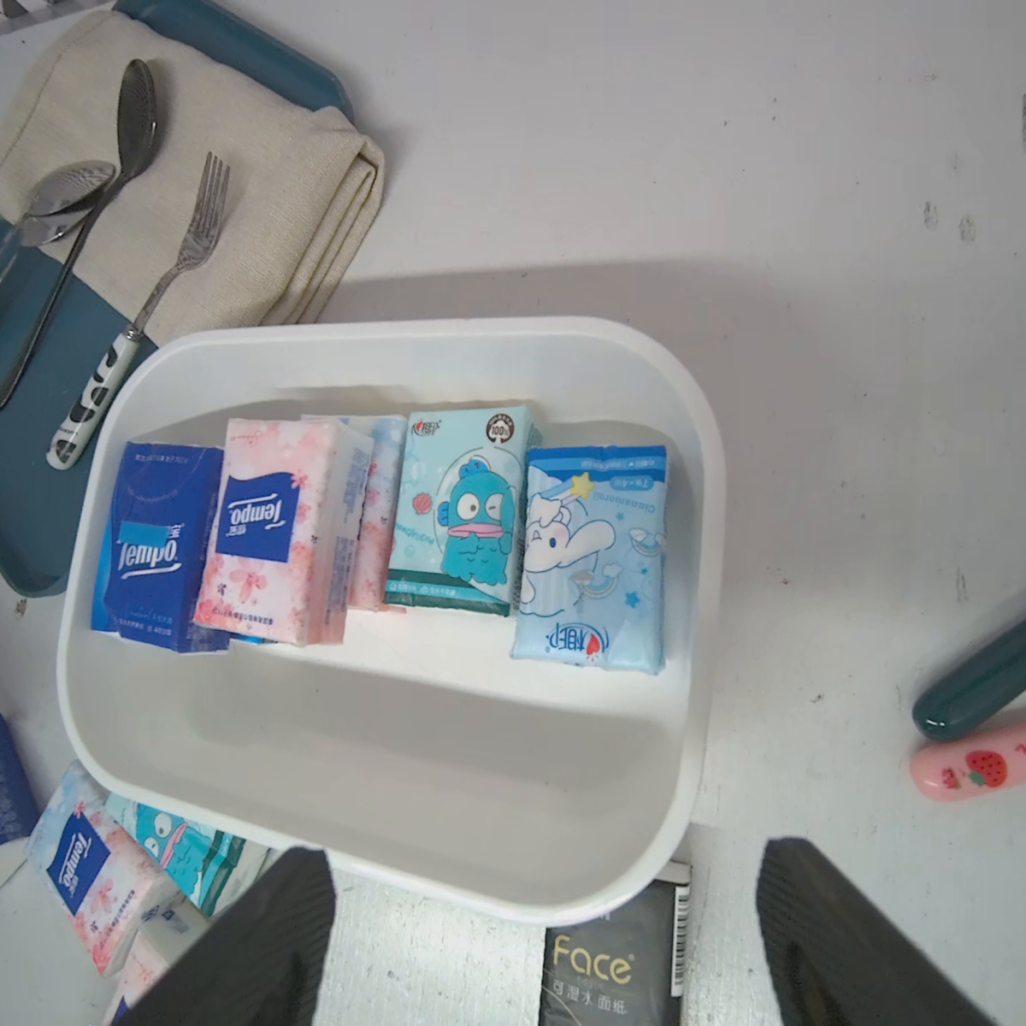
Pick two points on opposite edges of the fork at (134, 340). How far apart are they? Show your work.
Physical size ≈ 17.8 cm
Edge pixels: (64, 469), (229, 168)
Size in the image = sqrt((229 - 64)^2 + (469 - 168)^2) = 343 px
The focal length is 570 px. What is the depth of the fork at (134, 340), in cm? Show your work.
Depth = focal length * physical size / size in the image = 570 * 17.8 / 343 = 29.6 cm
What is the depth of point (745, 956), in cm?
19.8
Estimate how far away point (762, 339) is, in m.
0.224
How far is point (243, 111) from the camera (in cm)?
29.5
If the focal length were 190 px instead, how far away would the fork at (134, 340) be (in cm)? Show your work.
Depth = focal length * physical size / size in the image = 190 * 17.8 / 343 = 9.9 cm
